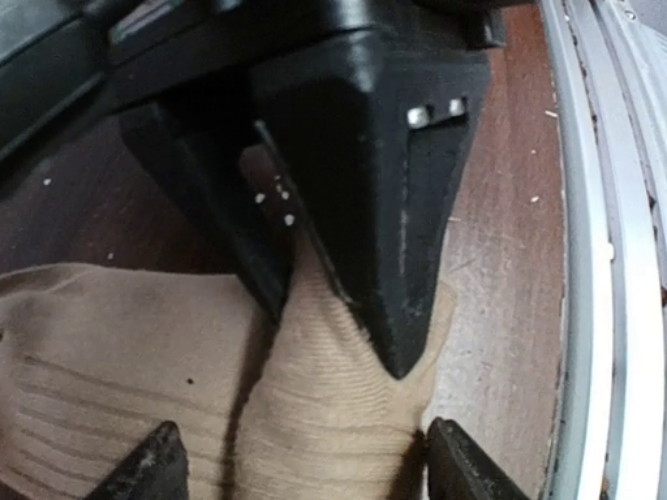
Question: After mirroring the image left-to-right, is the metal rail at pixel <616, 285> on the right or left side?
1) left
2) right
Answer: 1)

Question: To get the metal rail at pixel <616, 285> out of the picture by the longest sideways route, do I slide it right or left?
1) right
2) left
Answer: 2)

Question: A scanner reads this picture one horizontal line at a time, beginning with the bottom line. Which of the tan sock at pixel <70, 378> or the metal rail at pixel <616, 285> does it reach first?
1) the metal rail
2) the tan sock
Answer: 2)

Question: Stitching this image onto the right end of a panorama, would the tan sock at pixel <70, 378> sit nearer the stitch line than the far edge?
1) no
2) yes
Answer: 2)

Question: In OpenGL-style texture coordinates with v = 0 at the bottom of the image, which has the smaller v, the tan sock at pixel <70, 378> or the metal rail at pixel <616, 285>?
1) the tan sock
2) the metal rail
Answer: 1)

